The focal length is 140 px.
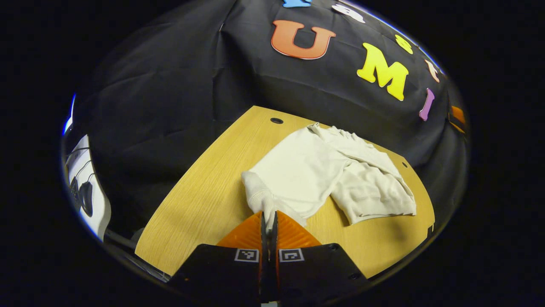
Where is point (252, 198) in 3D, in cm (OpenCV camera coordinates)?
(-2.3, 5.6, 15.4)

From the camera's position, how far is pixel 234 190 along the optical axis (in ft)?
0.724

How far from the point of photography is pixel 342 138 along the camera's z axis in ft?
1.664

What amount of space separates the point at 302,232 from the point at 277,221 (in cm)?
2.9

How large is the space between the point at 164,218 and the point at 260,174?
0.645 feet

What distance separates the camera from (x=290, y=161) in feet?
0.987

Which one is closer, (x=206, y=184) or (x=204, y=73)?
(x=206, y=184)

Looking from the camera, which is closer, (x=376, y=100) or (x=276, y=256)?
(x=276, y=256)

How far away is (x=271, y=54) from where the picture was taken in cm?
46.2

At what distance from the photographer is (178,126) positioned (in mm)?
515

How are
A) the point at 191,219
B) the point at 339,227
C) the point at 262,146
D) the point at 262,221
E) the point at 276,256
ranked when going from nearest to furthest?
the point at 276,256 < the point at 262,221 < the point at 191,219 < the point at 339,227 < the point at 262,146

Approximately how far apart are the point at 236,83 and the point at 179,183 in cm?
59.6

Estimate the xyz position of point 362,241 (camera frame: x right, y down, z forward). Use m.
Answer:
(0.173, 0.183, 0.166)

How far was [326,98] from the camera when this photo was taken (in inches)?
22.12

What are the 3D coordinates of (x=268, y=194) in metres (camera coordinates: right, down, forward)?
(-0.005, 0.052, 0.158)

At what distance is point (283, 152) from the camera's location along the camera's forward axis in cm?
31.9

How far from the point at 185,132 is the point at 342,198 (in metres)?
0.693

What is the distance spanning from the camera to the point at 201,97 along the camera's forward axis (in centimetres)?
52.9

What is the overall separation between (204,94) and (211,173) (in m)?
0.520

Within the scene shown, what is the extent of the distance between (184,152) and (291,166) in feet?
1.964

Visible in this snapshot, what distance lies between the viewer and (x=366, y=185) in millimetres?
265

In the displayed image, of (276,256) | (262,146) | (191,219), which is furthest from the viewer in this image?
(262,146)

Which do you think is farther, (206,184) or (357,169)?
(357,169)
